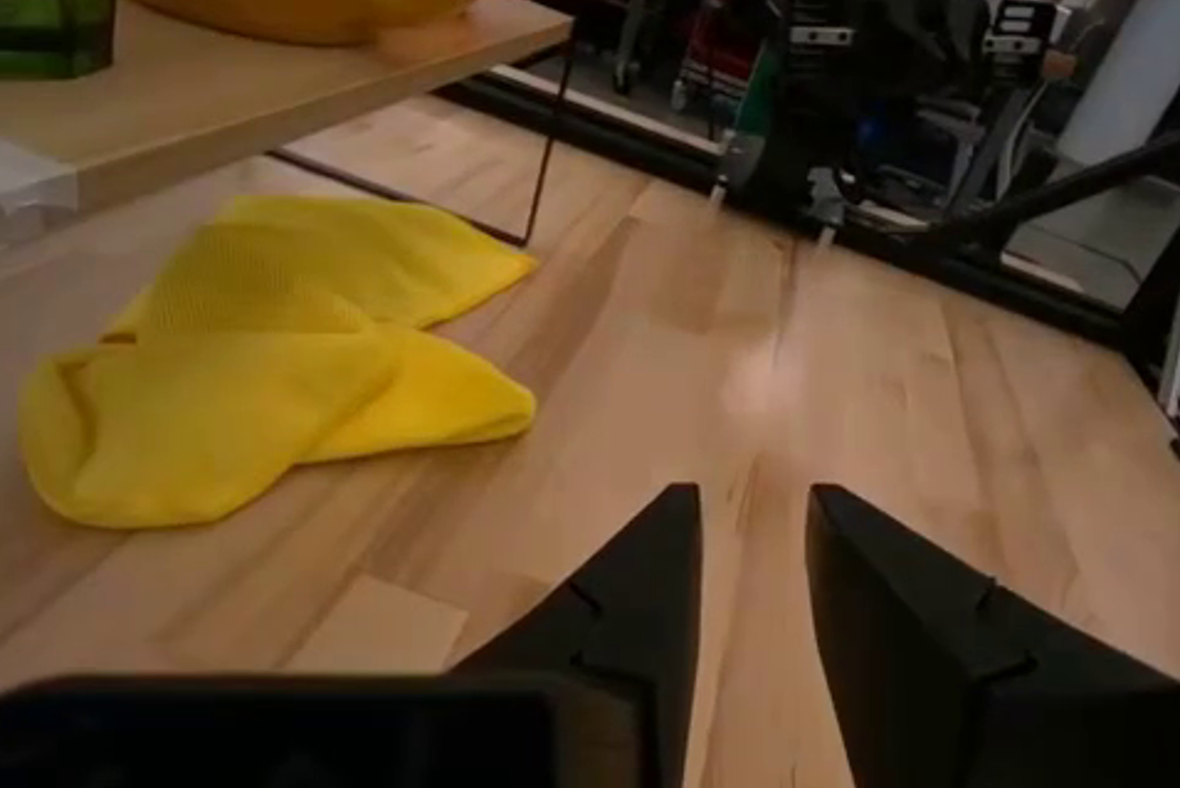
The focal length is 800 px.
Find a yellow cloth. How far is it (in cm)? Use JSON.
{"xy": [262, 369], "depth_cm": 29.8}
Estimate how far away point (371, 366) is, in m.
0.323
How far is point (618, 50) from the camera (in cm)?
411.4
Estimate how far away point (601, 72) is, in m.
4.190
